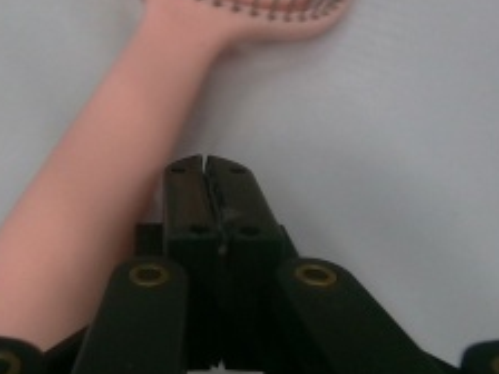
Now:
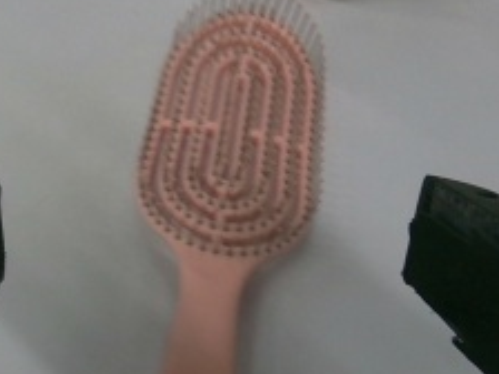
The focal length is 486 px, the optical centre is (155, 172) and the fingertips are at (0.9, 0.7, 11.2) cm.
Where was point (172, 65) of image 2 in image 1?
out of view
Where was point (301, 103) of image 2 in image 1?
out of view
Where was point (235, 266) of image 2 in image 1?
[219, 18]
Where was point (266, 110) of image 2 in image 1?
out of view
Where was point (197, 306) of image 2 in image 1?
[155, 43]
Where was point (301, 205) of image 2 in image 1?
out of view
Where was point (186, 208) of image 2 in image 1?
out of view
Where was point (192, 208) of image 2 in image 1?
out of view
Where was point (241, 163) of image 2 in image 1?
out of view
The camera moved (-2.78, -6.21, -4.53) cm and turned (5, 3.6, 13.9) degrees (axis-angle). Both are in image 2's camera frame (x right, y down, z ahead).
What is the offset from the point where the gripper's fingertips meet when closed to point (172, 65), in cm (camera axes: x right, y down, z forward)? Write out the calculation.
Same point in image 1: out of view, so can't triangulate
Depth by eye ≈ 22.5 cm
Right of the camera = (x − centre x) × depth / focal length = (172 − 155) × 22.5 / 486 = 0.8 cm
Down from the camera = (y − centre y) × depth / focal length = (65 − 172) × 22.5 / 486 = -5.0 cm
From the fingertips = (right, down, depth) − fingertips = (0.8, -5.0, 22.5) − (0.9, 0.7, 11.2) = (-0.1, -5.7, 11.3) cm
Between the fingers? no
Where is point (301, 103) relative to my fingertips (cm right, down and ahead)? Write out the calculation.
Same point in image 1: out of view, so can't triangulate
Depth by eye ≈ 21.3 cm
Right of the camera = (x − centre x) × depth / focal length = (301 − 155) × 21.3 / 486 = 6.4 cm
Down from the camera = (y − centre y) × depth / focal length = (103 − 172) × 21.3 / 486 = -3.0 cm
From the fingertips = (right, down, depth) − fingertips = (6.4, -3.0, 21.3) − (0.9, 0.7, 11.2) = (5.5, -3.7, 10.1) cm
Between the fingers? no
